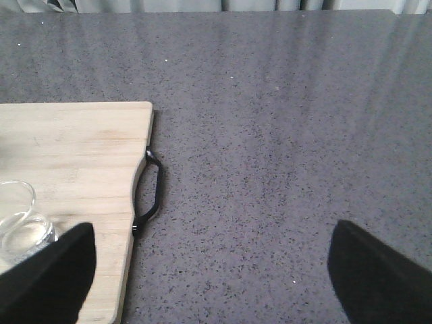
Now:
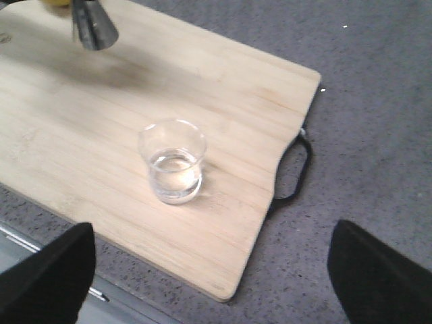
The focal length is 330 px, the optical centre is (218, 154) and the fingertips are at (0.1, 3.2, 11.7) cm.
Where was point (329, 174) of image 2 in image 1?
[183, 177]
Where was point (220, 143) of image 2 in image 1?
[71, 192]
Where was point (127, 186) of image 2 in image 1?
out of view
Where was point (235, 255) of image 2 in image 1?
[108, 282]
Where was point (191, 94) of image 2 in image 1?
[32, 162]
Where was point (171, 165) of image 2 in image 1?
[22, 232]
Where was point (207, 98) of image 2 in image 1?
[49, 159]
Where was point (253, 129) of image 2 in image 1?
[101, 168]
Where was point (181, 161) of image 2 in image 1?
[31, 224]
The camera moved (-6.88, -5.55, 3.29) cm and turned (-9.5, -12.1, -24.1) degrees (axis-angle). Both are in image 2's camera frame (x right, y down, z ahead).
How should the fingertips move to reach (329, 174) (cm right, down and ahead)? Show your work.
Same point in image 1: (183, 177)
Lens distortion: small
Corrected for the turn = (183, 177) rotated by (9.5, 12.1, 24.1) degrees = (256, 122)
Disparity in x = 256 - 329 = -73 px
Pixels from centre = 256 - 218 = 38 px
Depth = (focal length * move right - pixels from centre * move ahead) / disparity = (330 * (-6.88) - 38 * 3.29) / (-73) = (-2270.4 - 125.02) / (-73) = -2395.42 / (-73) = 32.8 cm
Right of the camera = (x - centre x) * depth / focal length = (329 - 218) * 32.8 / 330 = 11.0 cm
Down from the camera = (y - centre y) * depth / focal length = (174 - 154) * 32.8 / 330 = 2.0 cm
Offset = (right, down, depth) - fingertips = (11.0, 2.0, 32.8) - (0.1, 3.2, 11.7) = (10.9, -1.2, 21.1) cm
Between the fingers? no
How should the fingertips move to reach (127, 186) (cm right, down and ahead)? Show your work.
Same point in image 1: out of view, so can't triangulate
Estimated depth: about 29.2 cm
Right of the camera = (x - centre x) * depth / focal length = (127 - 218) * 29.2 / 330 = -8.1 cm
Down from the camera = (y - centre y) * depth / focal length = (186 - 154) * 29.2 / 330 = 2.8 cm
Offset = (right, down, depth) - fingertips = (-8.1, 2.8, 29.2) - (0.1, 3.2, 11.7) = (-8.2, -0.4, 17.5) cm
Between the fingers? no
